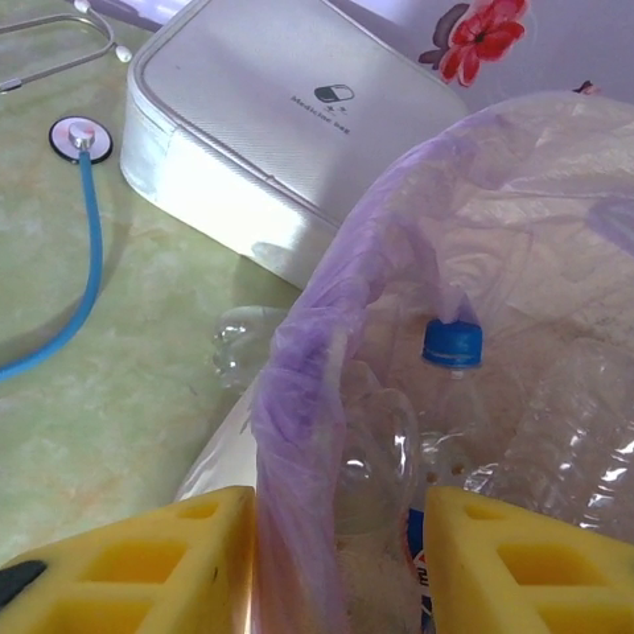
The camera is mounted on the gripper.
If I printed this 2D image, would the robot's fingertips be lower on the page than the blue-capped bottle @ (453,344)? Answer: Yes.
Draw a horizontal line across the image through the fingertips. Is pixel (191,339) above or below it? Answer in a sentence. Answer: Pixel (191,339) appears above the fingertips in the image.
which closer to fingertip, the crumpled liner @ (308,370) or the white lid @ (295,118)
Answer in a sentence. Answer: Of the crumpled liner @ (308,370) and the white lid @ (295,118), the manipulator's fingertips sit nearer to the crumpled liner.
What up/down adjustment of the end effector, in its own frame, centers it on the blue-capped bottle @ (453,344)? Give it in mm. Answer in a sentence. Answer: The gripper's vertical error to the blue-capped bottle @ (453,344), expressed in its own frame, is 73 millimetres down.
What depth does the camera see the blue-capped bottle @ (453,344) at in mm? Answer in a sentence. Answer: In camera coordinates, the blue-capped bottle @ (453,344) has a depth of 273 millimetres.
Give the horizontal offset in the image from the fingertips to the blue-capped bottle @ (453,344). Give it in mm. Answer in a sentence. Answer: The side-to-side move that centers the gripper on the blue-capped bottle @ (453,344) is 58 millimetres to the right.
